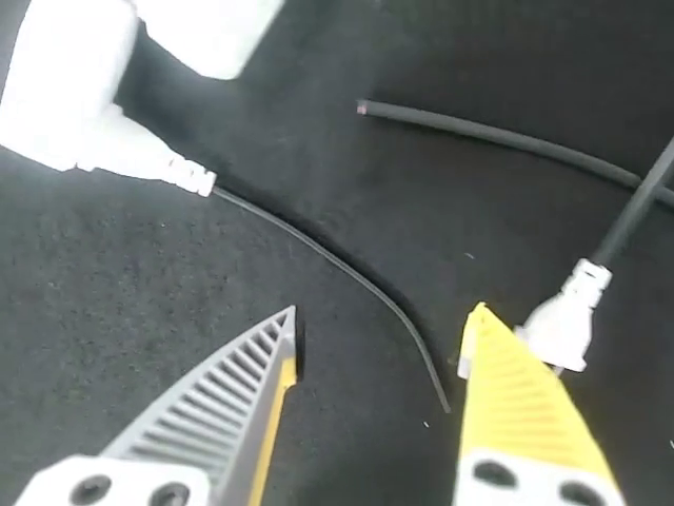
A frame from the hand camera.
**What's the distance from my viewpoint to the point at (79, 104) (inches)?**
5.0

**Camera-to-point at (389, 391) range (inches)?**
7.6

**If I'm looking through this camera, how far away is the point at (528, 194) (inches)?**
6.5

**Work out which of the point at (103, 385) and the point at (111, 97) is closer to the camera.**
point at (111, 97)

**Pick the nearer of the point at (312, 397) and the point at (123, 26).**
point at (123, 26)

